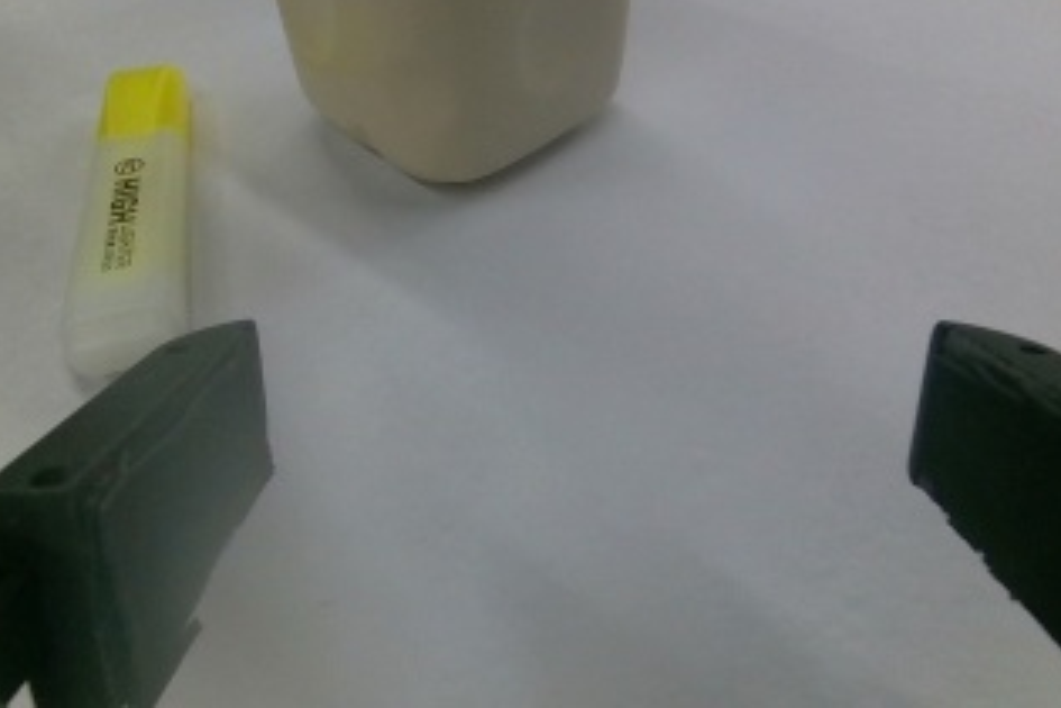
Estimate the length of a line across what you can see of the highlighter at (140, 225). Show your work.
Physical size ≈ 2.6 cm
Edges: (79, 223), (187, 228)
Size in the image = sqrt((187 - 79)^2 + (228 - 223)^2) = 108 px
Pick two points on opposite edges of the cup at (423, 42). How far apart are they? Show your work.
Physical size ≈ 9.4 cm
Edges: (287, 42), (624, 42)
Size in the image = 624 - 287 = 337 px
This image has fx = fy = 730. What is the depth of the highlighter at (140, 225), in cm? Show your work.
Depth = focal length * physical size / size in the image = 730 * 2.6 / 108 = 17.6 cm
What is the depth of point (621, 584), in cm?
12.9
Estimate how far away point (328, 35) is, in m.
0.188
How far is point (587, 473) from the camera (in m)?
0.145
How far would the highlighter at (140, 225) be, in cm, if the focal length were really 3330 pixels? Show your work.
Depth = focal length * physical size / size in the image = 3330 * 2.6 / 108 = 80.2 cm
